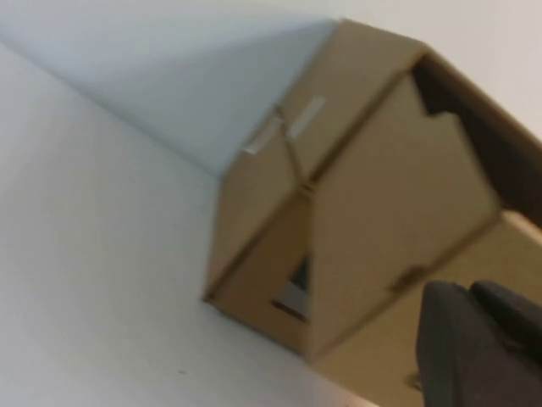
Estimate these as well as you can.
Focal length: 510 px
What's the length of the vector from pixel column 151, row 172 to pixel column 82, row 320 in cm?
Around 29.5 cm, point to point.
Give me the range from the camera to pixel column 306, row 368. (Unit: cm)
Somewhere near 49.1 cm.
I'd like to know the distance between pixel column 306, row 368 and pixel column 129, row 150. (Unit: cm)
Estimated: 34.2 cm.
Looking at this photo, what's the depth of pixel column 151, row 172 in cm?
Its depth is about 62.9 cm.
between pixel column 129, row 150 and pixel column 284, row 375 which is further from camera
That's pixel column 129, row 150.
